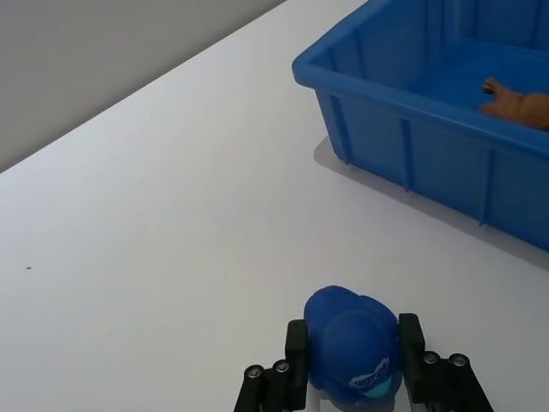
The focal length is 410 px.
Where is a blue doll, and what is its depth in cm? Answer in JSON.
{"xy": [351, 357], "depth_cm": 15.3}
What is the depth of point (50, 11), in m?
0.317
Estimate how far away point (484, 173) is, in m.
0.177
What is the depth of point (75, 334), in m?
0.208
